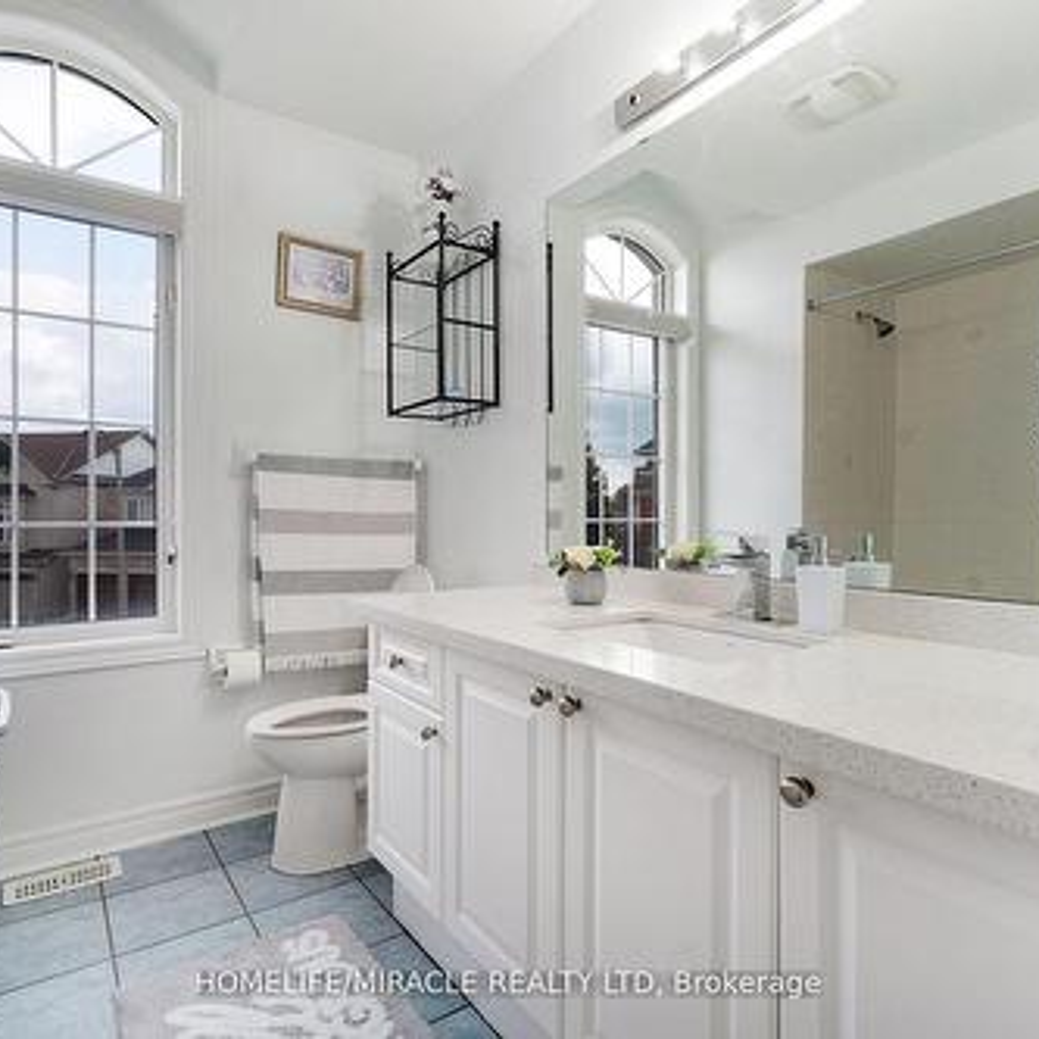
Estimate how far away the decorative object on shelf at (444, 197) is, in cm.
247.5
